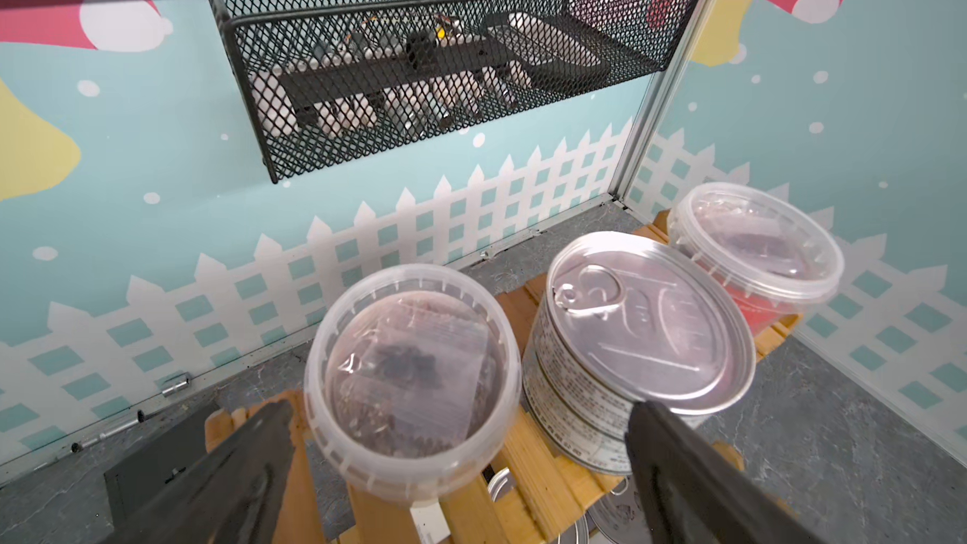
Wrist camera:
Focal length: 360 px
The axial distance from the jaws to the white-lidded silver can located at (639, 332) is 0.038 m.
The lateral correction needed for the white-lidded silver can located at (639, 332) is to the right.
